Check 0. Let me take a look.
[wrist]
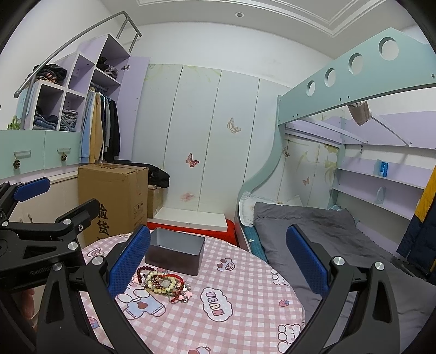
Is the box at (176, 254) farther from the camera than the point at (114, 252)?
Yes.
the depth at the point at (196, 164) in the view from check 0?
1578 millimeters.
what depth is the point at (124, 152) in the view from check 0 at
1446 millimeters.
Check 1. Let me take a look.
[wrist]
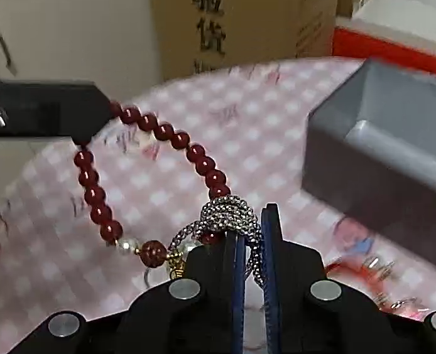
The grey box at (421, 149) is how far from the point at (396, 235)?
93 millimeters.
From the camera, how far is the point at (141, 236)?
261 millimeters.
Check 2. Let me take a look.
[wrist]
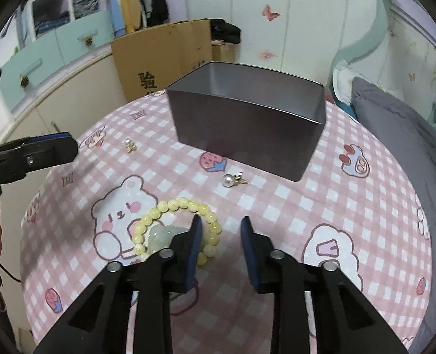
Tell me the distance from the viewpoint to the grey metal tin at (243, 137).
147 millimeters.
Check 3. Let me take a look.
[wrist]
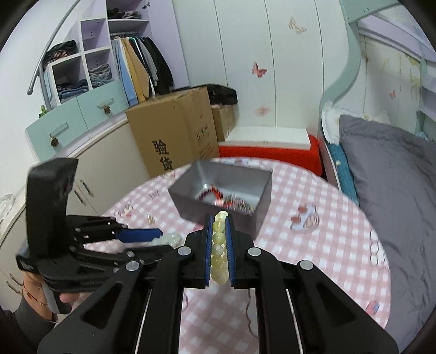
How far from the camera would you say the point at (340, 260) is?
169 millimeters.
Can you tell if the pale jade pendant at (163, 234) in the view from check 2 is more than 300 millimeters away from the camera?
No.
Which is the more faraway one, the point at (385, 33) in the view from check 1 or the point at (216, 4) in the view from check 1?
The point at (385, 33) in the view from check 1.
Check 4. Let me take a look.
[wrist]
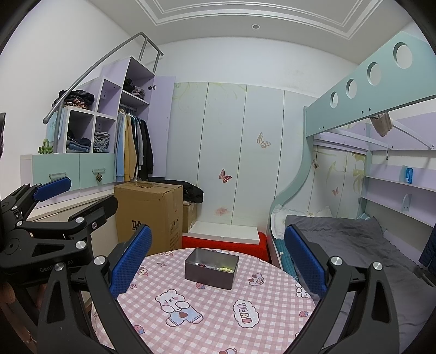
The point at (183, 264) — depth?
505 millimeters.
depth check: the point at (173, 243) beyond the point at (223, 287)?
Yes.
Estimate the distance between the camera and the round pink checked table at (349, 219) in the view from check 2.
126 millimeters.
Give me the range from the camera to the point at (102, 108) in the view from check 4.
1133 millimeters.
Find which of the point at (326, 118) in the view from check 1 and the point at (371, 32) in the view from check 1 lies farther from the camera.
The point at (371, 32) in the view from check 1.
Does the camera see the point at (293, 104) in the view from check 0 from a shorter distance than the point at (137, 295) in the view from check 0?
No.
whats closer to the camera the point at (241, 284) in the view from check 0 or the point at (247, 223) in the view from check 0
The point at (241, 284) in the view from check 0.
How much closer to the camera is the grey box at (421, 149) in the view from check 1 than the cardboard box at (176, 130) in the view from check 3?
562 millimeters.
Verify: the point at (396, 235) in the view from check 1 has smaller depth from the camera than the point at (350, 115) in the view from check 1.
Yes.
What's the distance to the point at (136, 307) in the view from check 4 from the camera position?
276 millimeters.
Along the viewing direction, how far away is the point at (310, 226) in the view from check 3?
230 millimeters.
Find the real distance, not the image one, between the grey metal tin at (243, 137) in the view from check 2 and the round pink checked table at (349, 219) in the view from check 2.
125 millimeters.
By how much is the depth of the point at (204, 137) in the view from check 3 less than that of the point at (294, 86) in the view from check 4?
474 millimeters.
